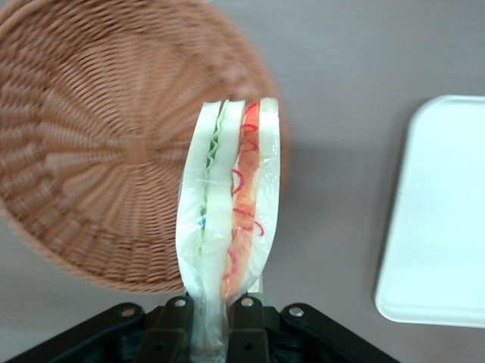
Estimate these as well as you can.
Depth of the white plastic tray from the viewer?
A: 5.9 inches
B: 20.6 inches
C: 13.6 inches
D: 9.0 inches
C: 13.6 inches
